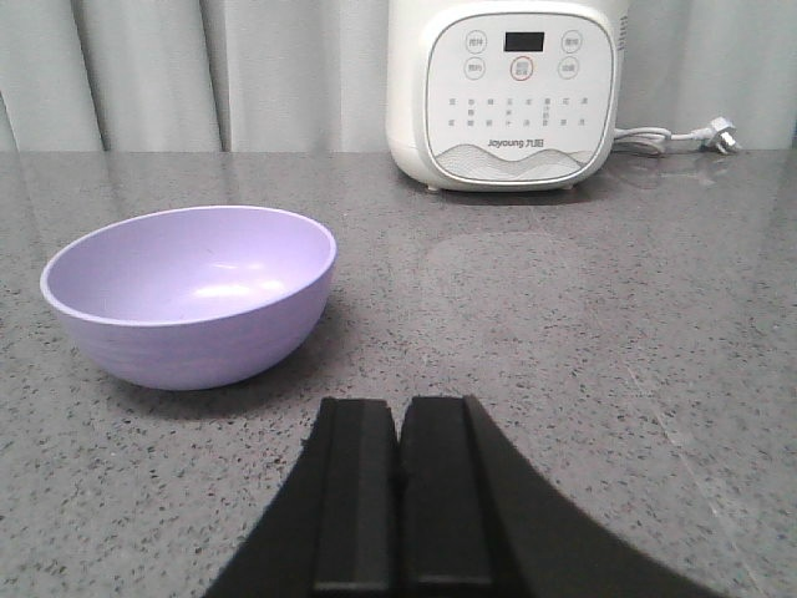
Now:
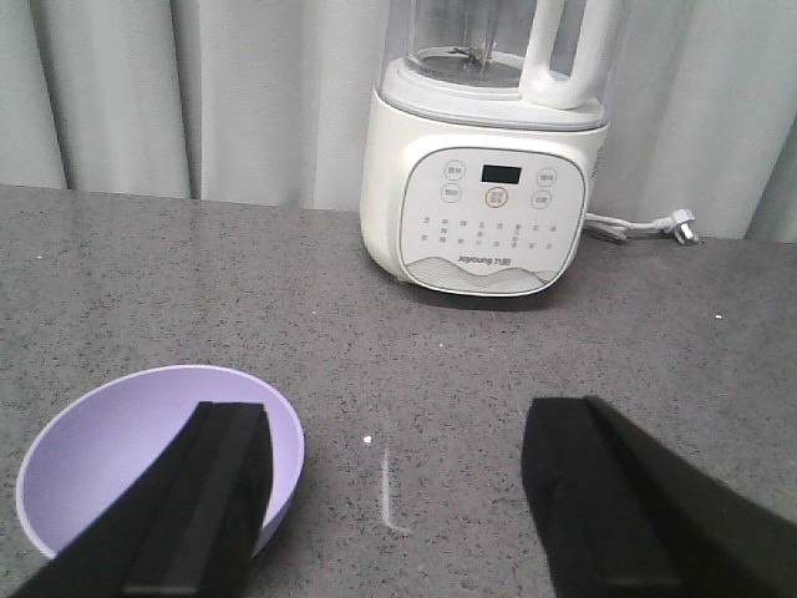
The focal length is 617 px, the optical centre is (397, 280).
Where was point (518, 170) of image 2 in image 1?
[541, 35]
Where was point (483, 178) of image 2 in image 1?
[506, 48]
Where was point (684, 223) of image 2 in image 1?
[724, 131]
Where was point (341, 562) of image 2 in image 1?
[385, 373]
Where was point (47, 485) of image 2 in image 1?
[75, 289]
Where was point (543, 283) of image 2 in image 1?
[580, 166]
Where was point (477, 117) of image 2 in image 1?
out of view
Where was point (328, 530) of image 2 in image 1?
[369, 352]
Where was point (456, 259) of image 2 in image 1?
[486, 144]
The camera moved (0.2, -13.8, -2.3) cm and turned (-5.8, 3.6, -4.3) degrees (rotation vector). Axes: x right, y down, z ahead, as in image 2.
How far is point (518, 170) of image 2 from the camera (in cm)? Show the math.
In image 1: (541, 35)
Lens distortion: small
Without the rotation = (541, 35) rotated by (5.8, -3.6, 4.3) degrees = (527, -26)
Parallax in y = -26 − 170 = -196 px
Pixels from centre = -26 − 280 = -306 px
Depth = (focal length × move down − pixels from centre × move ahead) / parallax = (617 × (-13.8) − (-306) × (-2.3)) / (-196) = (-8514.6 − 703.8) / (-196) = -9218.4 / (-196) = 47.0 cm
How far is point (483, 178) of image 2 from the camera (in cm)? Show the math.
In image 1: (506, 48)
Lens distortion: small
Without the rotation = (506, 48) rotated by (5.8, -3.6, 4.3) degrees = (490, -16)
Parallax in y = -16 − 178 = -194 px
Pixels from centre = -16 − 280 = -296 px
Depth = (focal length × move down − pixels from centre × move ahead) / parallax = (617 × (-13.8) − (-296) × (-2.3)) / (-194) = (-8514.6 − 680.8) / (-194) = -9195.4 / (-194) = 47.4 cm
